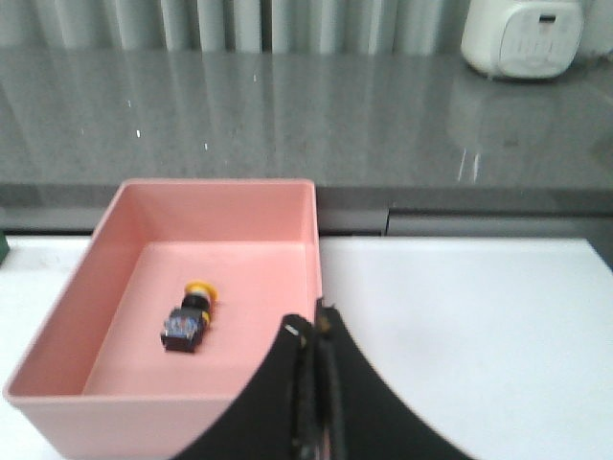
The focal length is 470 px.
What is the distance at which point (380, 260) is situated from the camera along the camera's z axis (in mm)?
630

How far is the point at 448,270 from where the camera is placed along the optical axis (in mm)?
615

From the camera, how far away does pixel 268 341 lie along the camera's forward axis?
51.5 cm

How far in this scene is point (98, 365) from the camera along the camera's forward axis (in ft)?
1.59

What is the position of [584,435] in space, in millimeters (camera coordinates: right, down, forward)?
(257, 198, 433)

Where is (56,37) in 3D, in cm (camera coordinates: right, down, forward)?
(-59.0, -43.3, 113.9)

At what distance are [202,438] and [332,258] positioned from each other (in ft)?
1.86

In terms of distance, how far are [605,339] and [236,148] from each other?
52.2 cm

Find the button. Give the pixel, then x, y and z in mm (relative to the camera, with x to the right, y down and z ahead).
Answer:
[191,319], at (-118, 105, 495)

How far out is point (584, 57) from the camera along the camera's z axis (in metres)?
1.09

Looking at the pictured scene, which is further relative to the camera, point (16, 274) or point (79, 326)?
point (16, 274)

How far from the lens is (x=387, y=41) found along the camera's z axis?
1151 millimetres

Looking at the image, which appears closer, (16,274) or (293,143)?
(16,274)

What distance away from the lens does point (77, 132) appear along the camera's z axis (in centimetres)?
72.3

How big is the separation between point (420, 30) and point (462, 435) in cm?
95.2

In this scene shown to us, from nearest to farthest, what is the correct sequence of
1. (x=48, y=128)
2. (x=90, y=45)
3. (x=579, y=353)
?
1. (x=579, y=353)
2. (x=48, y=128)
3. (x=90, y=45)

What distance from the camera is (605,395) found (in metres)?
0.47

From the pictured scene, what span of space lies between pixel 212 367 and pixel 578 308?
43.1 cm
